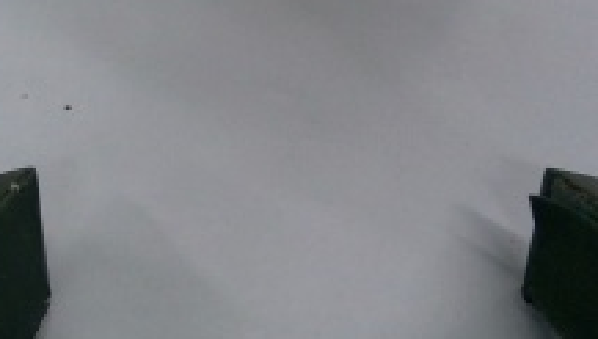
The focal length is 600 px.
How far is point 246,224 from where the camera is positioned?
10.7 cm

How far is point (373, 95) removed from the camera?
4.80 inches

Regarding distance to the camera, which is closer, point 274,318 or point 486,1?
point 274,318

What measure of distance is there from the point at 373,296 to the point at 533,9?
75mm

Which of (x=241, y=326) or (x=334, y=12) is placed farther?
(x=334, y=12)

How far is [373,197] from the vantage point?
0.112m

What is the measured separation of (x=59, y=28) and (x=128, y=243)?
0.170ft

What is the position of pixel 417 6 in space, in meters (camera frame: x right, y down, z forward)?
(0.025, -0.035, 0.133)

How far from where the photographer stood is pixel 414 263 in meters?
0.107

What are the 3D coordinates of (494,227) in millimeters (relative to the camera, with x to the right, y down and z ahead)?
(34, 10, 111)

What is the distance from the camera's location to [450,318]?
10.3cm

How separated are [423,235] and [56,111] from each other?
0.241 ft

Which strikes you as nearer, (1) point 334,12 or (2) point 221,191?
(2) point 221,191

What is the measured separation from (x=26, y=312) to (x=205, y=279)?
31 millimetres

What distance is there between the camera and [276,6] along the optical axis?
13.0cm

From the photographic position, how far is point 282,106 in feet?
0.391

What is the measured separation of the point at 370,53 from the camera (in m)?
0.127

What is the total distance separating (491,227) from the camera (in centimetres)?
11.1

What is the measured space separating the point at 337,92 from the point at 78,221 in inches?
2.20

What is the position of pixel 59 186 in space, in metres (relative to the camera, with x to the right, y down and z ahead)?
(-0.045, 0.003, 0.107)

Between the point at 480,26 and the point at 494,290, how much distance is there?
0.189 ft
